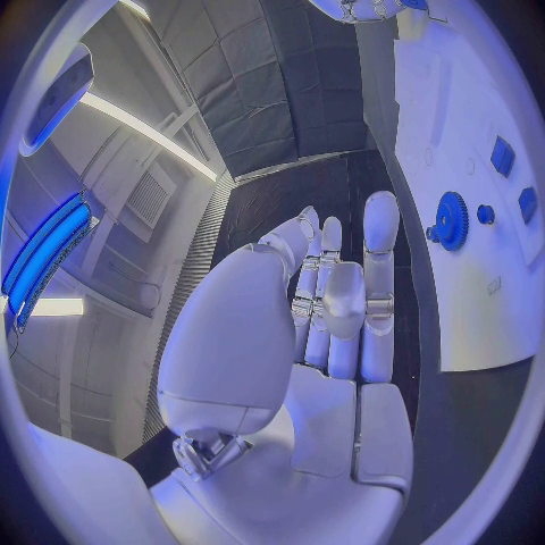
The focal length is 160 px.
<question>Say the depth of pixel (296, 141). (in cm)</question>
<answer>99.1 cm.</answer>
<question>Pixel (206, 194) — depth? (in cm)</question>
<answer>166.3 cm.</answer>
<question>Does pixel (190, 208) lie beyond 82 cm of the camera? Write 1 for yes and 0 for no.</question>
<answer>1</answer>
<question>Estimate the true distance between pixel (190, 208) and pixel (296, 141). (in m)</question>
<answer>1.310 m.</answer>
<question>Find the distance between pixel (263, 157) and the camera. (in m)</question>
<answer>1.130 m.</answer>
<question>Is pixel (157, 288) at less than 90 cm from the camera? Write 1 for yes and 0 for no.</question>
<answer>0</answer>
